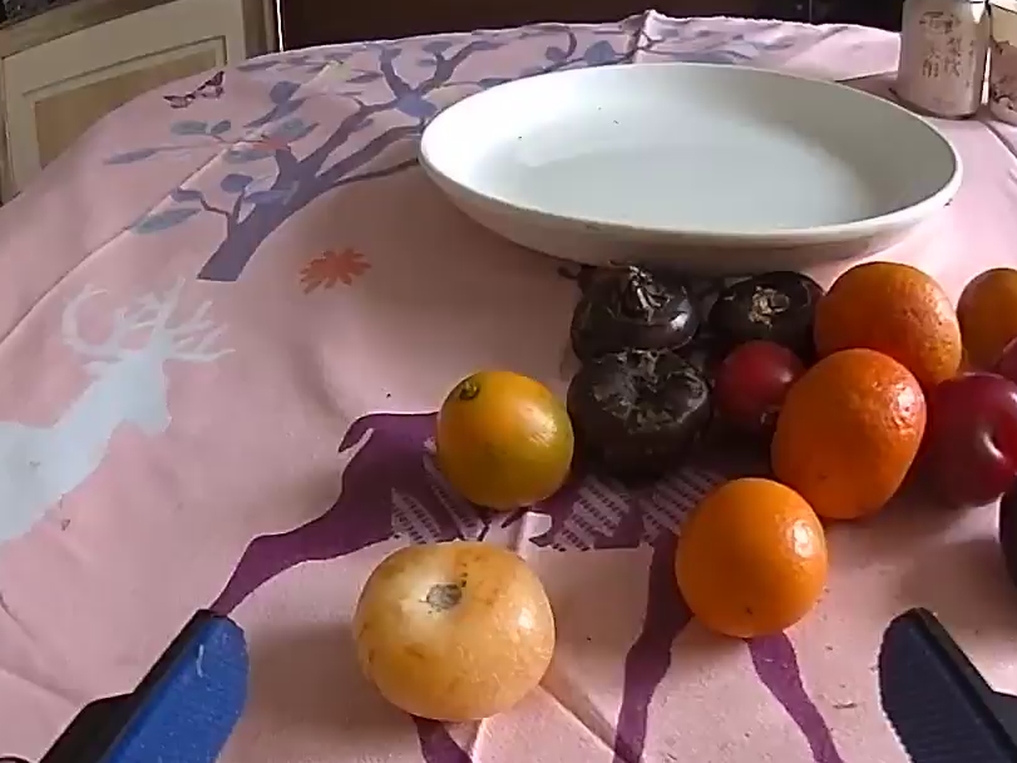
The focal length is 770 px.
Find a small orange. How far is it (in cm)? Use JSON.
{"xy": [749, 544], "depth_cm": 16.4}
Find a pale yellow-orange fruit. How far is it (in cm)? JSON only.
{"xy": [457, 634], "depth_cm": 14.9}
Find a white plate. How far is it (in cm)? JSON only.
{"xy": [707, 170], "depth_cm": 37.7}
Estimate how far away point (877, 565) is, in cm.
19.2
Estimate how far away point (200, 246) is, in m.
0.352
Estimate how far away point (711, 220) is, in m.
0.326
